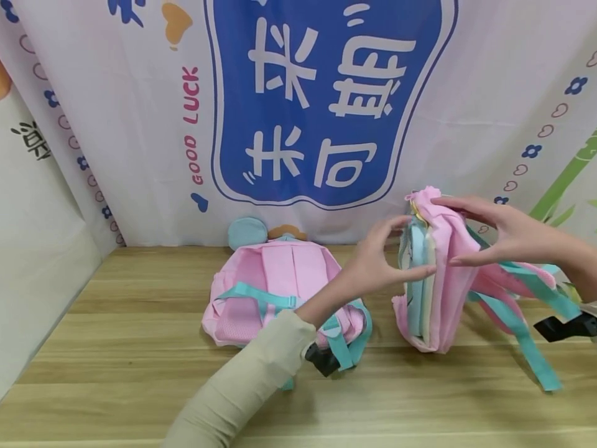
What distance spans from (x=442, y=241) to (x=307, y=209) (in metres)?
0.360

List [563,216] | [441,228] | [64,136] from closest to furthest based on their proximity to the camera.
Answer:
[441,228] → [64,136] → [563,216]

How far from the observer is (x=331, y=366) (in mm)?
378

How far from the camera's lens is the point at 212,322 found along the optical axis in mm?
519

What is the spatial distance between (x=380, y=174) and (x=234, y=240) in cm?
36.9

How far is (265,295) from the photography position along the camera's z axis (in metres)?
0.498

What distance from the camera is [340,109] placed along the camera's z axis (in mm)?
507

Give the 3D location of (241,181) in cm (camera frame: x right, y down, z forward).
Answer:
(-12.1, -9.8, 62.7)

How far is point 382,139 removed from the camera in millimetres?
596

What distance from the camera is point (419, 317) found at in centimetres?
45.9

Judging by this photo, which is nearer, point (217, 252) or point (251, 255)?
point (251, 255)

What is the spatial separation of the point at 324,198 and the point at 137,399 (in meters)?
0.526

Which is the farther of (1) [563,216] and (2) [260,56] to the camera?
(1) [563,216]

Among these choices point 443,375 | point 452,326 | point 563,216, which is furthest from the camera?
point 563,216

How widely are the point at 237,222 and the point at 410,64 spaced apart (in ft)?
1.577

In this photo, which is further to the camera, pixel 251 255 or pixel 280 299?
pixel 251 255

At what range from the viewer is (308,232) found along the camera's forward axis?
0.754 metres

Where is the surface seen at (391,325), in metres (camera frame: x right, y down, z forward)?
(0.177, 0.216, 0.572)

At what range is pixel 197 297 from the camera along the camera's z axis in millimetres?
611

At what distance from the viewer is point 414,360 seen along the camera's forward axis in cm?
52.1

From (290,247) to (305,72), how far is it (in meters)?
0.388

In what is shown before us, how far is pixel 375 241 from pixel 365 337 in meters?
0.223

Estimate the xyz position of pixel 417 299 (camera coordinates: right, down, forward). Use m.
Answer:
(0.175, 0.123, 0.441)
